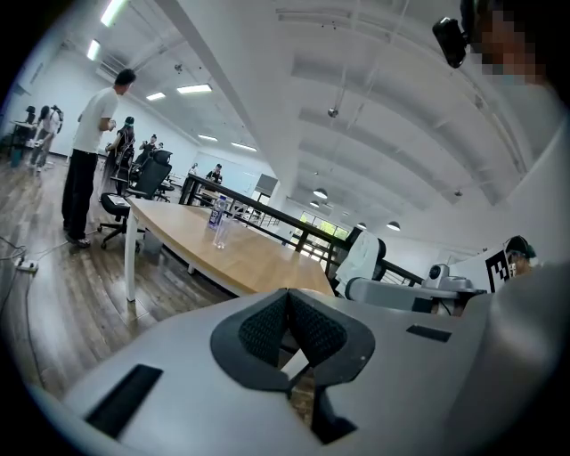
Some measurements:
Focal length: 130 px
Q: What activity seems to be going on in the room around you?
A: People are standing and sitting around a large open workspace while your gripper is held near a table.
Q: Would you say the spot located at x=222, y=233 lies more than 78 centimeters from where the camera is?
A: no
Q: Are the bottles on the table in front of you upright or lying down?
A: The bottles on the table are standing upright.
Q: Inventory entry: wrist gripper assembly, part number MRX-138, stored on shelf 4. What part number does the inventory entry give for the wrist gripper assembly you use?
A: The part number given is MRX-138.
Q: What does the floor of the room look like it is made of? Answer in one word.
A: Wood
